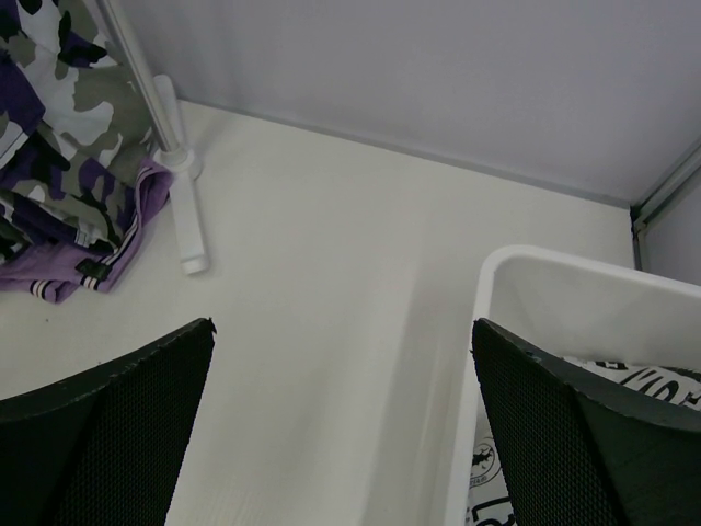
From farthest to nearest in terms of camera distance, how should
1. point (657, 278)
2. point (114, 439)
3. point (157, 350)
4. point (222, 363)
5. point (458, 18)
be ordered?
point (458, 18), point (222, 363), point (657, 278), point (157, 350), point (114, 439)

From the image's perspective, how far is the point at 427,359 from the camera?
0.475 m

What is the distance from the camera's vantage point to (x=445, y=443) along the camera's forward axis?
42.8 cm

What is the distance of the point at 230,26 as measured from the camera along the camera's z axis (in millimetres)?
579

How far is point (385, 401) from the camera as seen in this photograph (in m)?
0.448

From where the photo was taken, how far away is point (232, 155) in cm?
62.3

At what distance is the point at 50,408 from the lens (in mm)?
73

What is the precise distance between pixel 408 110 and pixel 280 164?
0.653ft

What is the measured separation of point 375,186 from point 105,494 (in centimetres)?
55.1

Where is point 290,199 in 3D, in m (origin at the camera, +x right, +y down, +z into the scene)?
(-0.081, -0.090, 0.584)

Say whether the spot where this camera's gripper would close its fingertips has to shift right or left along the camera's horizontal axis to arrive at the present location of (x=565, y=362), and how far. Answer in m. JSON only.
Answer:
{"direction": "right", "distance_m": 0.056}

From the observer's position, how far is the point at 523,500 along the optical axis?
0.107m

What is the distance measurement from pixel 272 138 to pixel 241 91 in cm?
9.8

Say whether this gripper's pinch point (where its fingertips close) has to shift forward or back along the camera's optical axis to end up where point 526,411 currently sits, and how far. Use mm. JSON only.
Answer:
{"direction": "back", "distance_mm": 44}

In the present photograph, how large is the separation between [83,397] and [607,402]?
97 millimetres

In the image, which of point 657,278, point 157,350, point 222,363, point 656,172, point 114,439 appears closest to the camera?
point 114,439

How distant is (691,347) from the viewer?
1.265 ft

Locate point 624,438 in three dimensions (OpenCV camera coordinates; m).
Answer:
(0.044, 0.027, 0.068)

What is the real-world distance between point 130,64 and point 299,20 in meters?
0.219

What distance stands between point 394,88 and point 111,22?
34.4 cm

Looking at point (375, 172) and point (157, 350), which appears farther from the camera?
point (375, 172)

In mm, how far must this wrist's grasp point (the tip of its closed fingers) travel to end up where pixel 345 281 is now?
373

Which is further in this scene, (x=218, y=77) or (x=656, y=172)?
(x=218, y=77)

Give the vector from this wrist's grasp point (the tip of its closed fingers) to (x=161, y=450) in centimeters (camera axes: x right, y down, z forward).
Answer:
(-4.4, 2.7, -4.1)

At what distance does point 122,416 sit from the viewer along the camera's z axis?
89 millimetres

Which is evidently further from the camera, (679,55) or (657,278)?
(679,55)

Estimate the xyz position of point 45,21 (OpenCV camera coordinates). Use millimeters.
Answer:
(-323, -259, 449)
